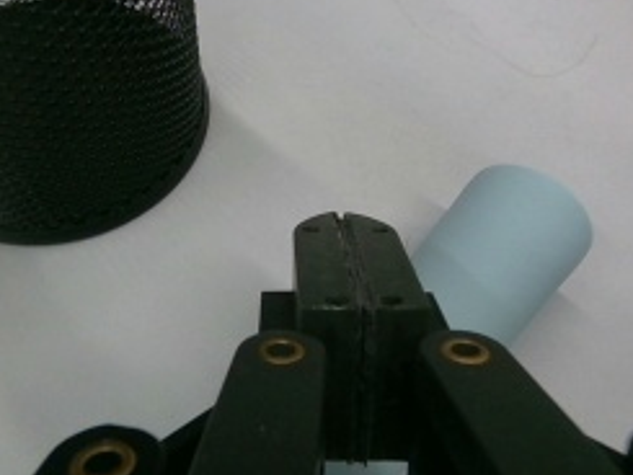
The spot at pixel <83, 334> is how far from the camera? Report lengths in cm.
12.7

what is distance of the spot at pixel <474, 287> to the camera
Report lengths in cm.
11.5

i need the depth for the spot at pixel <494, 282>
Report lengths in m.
0.117

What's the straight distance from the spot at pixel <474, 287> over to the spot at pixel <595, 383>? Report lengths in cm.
4.6

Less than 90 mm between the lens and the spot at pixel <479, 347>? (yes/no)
yes

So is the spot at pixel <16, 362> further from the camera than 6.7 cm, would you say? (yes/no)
yes

